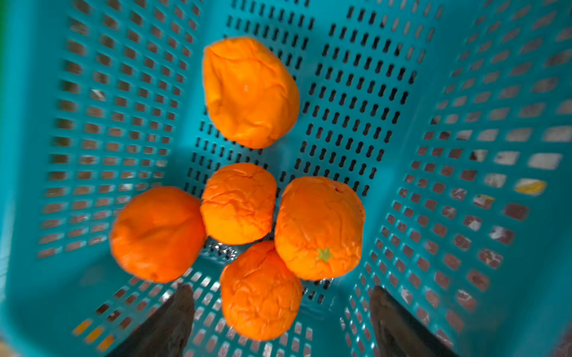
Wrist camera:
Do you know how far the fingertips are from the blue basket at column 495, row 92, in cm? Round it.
15 centimetres
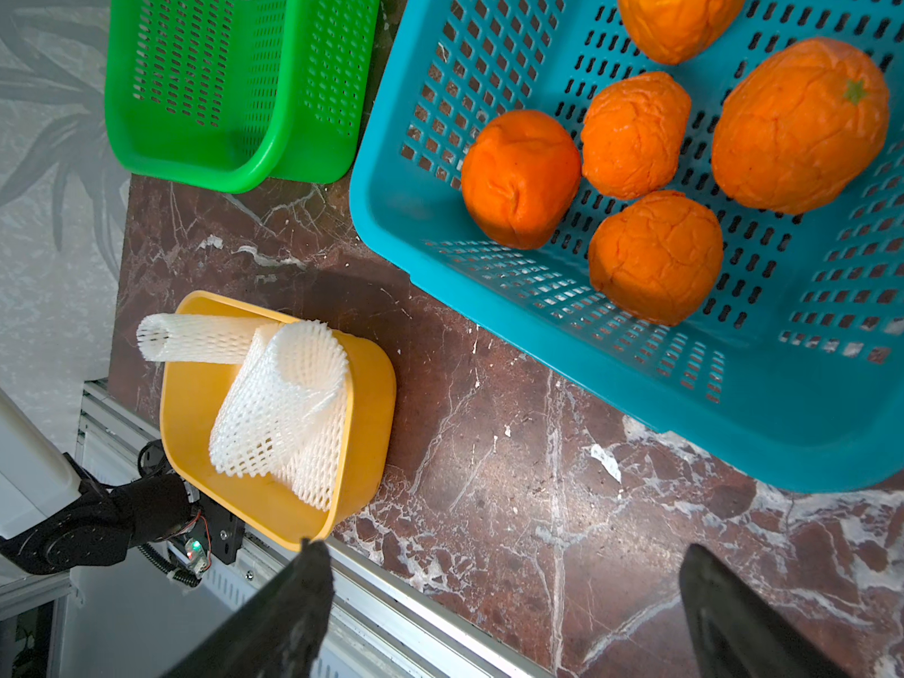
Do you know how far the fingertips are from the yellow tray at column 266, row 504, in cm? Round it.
32 centimetres
